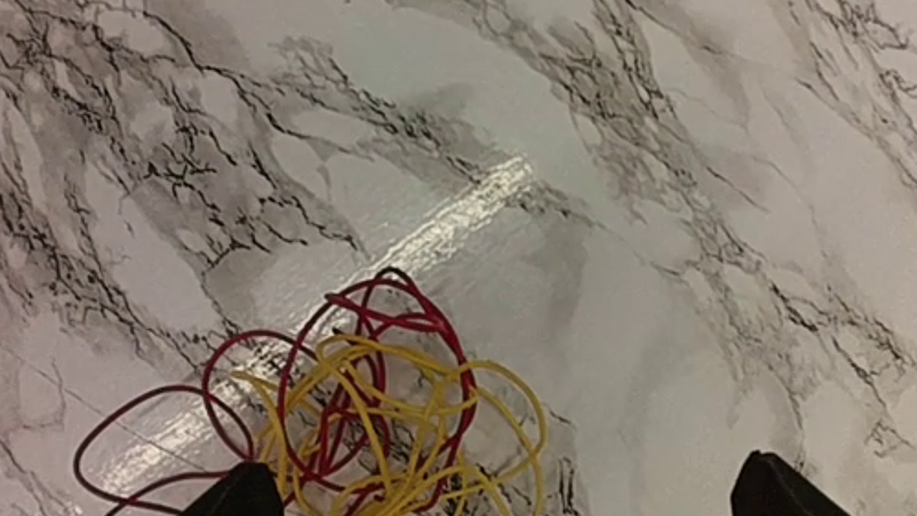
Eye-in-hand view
Q1. In camera terms, does the TCP go up or down to point at the bare marble?
A. up
B. down
A1. A.

Q2. How far in front of the end effector tip, along its axis, is the bare marble?
A. 12.2 cm
B. 18.0 cm
A2. B.

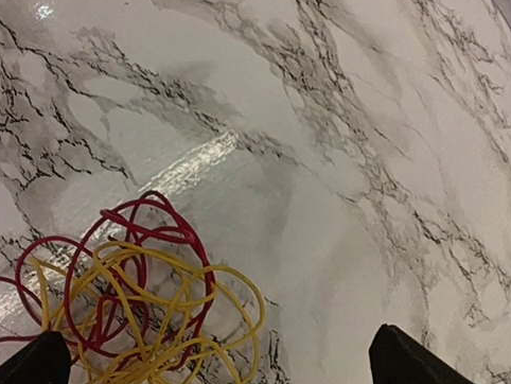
Q3. In camera terms, does the TCP go up or down to point at the bare marble?
A. up
B. down
A3. A.

Q4. How far in front of the end effector tip, along its axis, is the bare marble?
A. 13.2 cm
B. 53.0 cm
C. 6.6 cm
D. 26.4 cm
A4. A.

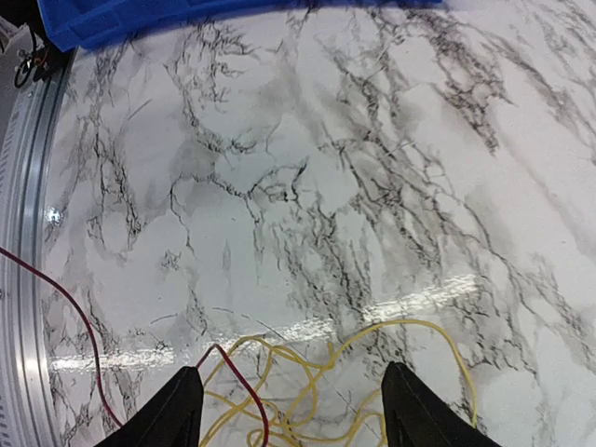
Q5. In camera terms, does the TCP go up or down to point at the blue bin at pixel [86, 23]?
A. down
B. up
A5. B.

Q6. How far in front of the end effector tip, along its axis, is the bare marble?
A. 8.4 cm
B. 13.9 cm
A6. B.

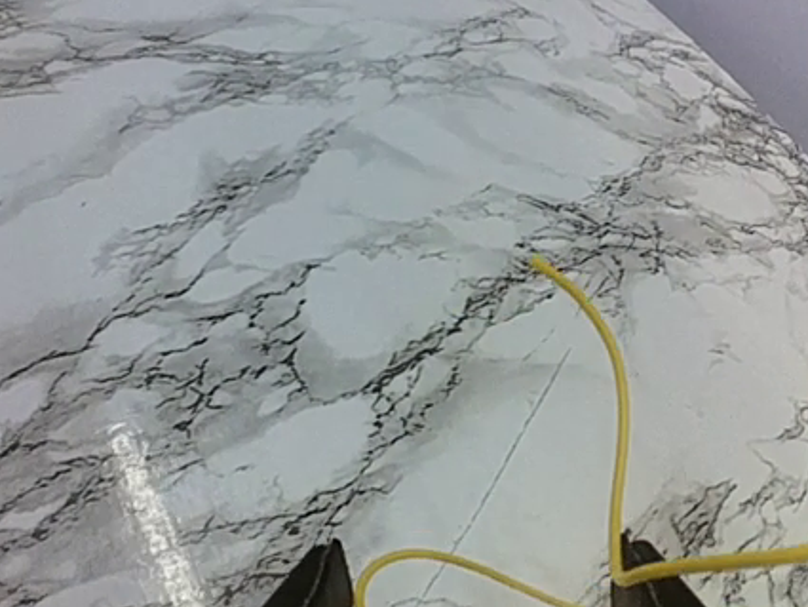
Q7. In camera terms, does the TCP go up or down to point at the bare marble?
A. up
B. down
A7. A.

Q8. How far in front of the end effector tip, along its axis, is the bare marble?
A. 16.5 cm
B. 10.5 cm
A8. A.

